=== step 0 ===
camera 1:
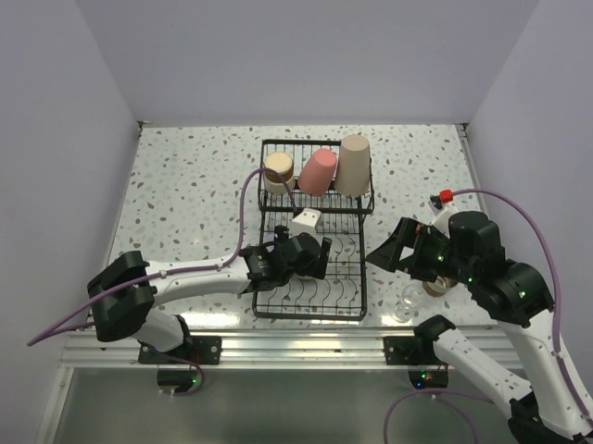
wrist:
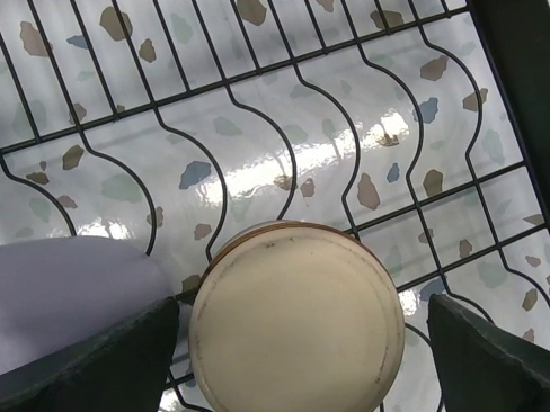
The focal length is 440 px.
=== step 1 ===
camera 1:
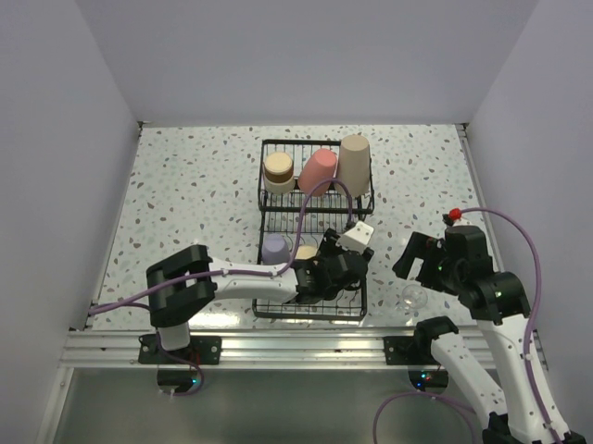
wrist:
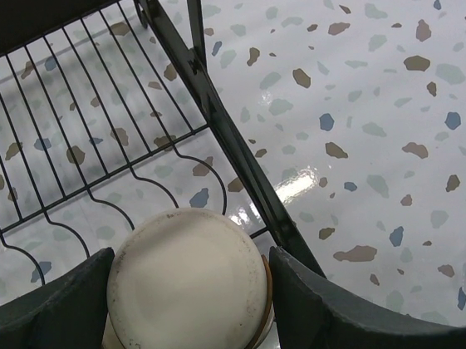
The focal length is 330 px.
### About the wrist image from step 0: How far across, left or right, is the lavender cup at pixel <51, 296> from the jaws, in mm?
63 to the left

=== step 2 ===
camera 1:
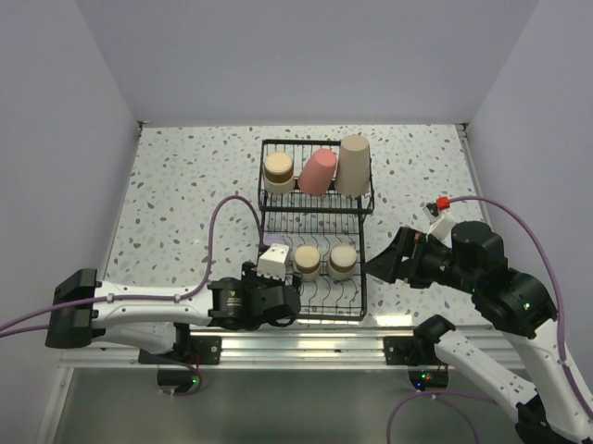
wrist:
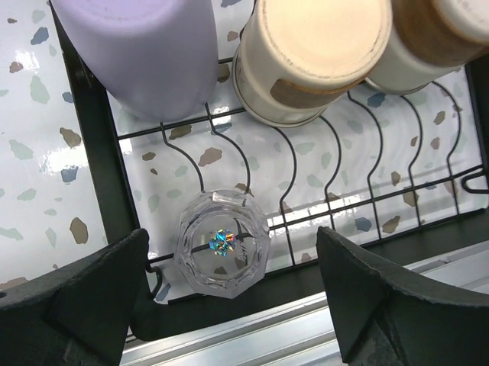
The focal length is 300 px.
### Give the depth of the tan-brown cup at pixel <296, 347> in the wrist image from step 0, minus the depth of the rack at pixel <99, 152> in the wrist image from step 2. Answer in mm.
-46

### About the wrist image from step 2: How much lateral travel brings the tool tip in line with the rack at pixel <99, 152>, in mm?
79 to the left

